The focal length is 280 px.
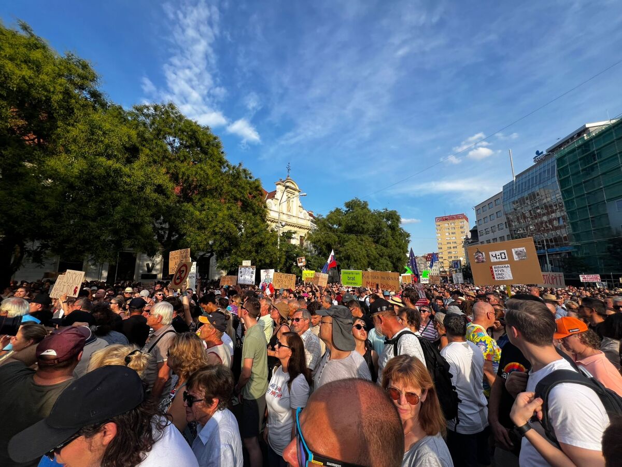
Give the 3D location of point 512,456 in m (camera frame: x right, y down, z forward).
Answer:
(2.60, 2.87, 3.63)

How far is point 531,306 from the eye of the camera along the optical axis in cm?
194

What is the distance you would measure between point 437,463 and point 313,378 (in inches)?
70.9

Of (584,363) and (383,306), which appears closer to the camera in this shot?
(584,363)

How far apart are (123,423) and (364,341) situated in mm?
3097

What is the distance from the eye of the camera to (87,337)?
2.27 metres

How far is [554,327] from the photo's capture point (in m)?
1.83

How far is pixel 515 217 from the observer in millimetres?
52594

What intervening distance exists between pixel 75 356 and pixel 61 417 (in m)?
1.34

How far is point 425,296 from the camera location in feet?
35.9

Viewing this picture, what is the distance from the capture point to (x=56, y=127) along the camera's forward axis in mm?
14234

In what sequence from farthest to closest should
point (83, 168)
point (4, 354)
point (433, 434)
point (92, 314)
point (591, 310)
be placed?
point (83, 168), point (591, 310), point (92, 314), point (4, 354), point (433, 434)

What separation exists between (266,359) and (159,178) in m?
17.4

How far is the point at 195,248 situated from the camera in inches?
816

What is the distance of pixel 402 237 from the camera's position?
138 ft

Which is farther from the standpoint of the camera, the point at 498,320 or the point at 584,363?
the point at 498,320

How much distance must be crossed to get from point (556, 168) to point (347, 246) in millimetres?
33023

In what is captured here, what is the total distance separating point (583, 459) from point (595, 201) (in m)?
46.7

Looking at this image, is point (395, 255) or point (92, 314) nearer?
point (92, 314)

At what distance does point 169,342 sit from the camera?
137 inches

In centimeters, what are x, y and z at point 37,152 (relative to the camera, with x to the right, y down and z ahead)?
(-1277, -377, 1316)

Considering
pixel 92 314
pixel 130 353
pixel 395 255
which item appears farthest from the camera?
pixel 395 255

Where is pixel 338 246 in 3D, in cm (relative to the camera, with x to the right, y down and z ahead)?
(346, 162, 3584)
